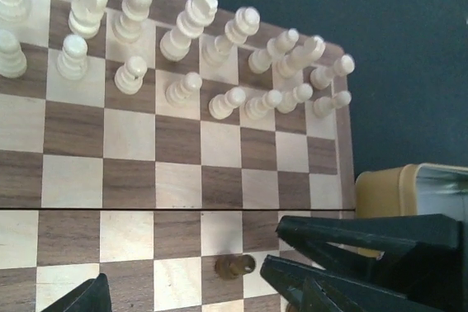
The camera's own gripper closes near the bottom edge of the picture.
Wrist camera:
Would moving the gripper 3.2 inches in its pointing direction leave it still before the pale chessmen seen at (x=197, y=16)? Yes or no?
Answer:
yes
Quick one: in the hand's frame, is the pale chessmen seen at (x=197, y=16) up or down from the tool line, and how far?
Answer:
up by 3.1 inches
